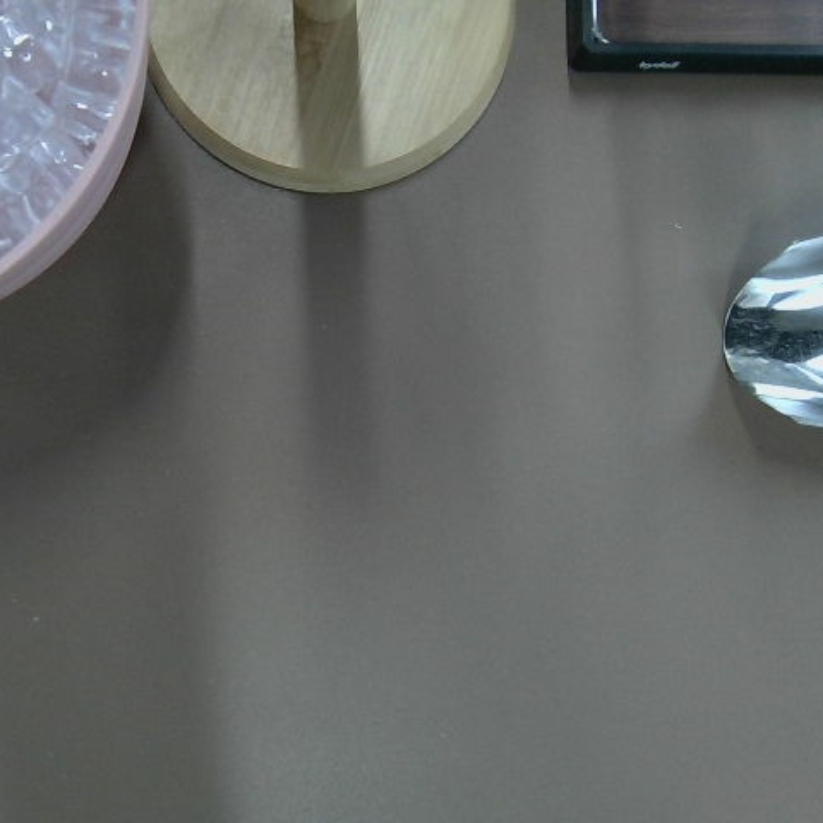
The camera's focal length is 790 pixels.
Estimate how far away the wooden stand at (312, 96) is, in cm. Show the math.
Real size ≈ 13.2 cm
Edges: (162, 96), (492, 96)
Size in the image = 492 - 162 = 330 px
Distance = focal length · real size / size in the image = 790 · 13.2 / 330 = 31.6 cm
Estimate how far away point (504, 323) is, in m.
0.32
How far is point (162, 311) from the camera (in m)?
0.31
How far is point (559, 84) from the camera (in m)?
0.33
